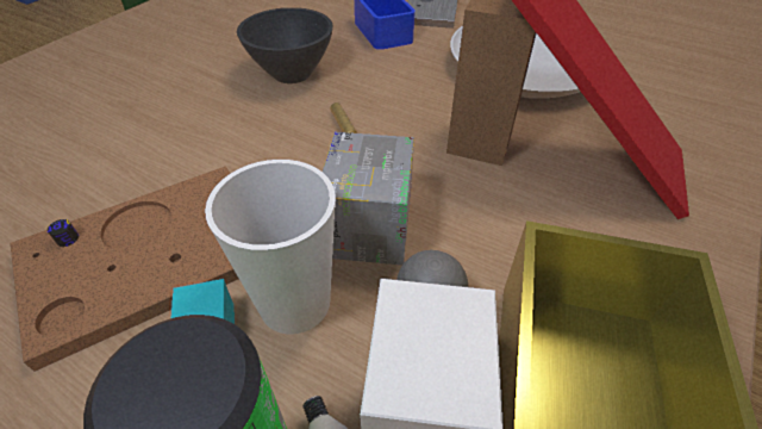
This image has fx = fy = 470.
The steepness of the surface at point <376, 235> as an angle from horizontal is 90 degrees.
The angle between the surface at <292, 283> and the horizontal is 84 degrees.
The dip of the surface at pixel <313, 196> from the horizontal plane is 84 degrees.
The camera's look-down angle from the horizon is 46 degrees.
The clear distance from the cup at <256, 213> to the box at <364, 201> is 1.1 centimeters.
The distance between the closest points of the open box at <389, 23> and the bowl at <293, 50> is 6.3 centimeters.
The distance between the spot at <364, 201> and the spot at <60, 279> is 21.4 centimeters.
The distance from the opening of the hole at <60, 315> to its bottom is 0.6 centimeters.
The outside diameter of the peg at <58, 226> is 1.5 centimeters.
